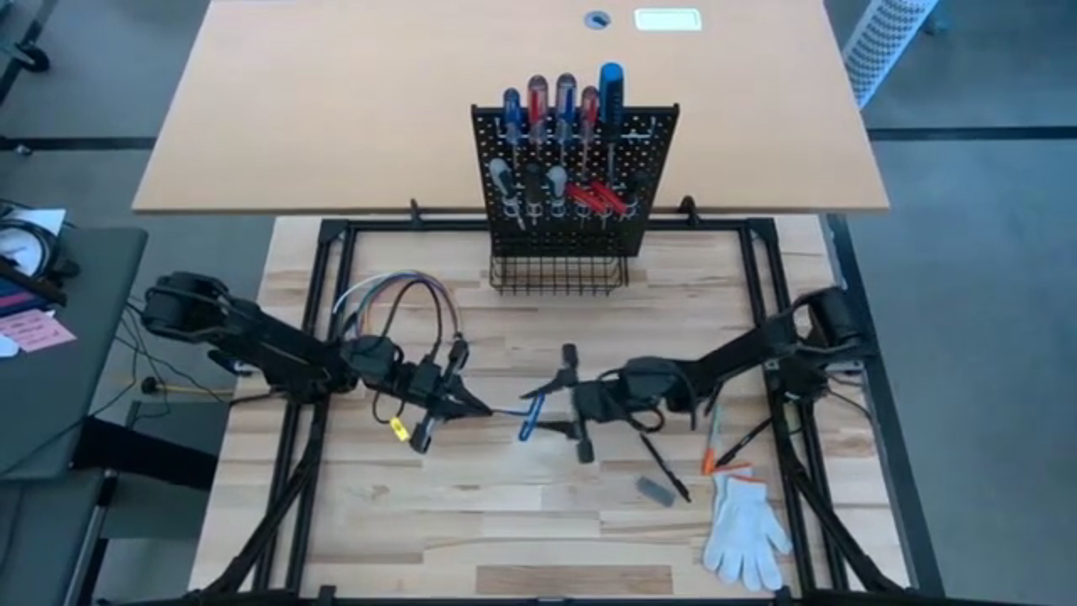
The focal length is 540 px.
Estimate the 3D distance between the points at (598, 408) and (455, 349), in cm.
24.8
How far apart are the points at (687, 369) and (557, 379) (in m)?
0.20
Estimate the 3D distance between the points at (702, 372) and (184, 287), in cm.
71.8
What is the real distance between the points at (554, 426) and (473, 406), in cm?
13.3
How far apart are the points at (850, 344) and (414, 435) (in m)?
0.60
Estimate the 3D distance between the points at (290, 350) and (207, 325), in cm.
11.0
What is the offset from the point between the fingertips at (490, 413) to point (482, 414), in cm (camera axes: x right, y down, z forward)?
-1.3, 0.2, -0.3
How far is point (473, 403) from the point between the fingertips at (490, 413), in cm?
3.1
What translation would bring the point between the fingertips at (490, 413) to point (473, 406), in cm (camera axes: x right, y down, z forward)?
-2.8, -0.8, 1.2
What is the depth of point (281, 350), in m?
0.76
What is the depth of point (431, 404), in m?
0.81
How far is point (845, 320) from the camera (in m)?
0.67
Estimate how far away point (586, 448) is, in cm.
78.9
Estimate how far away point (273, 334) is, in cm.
74.2
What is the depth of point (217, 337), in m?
0.71
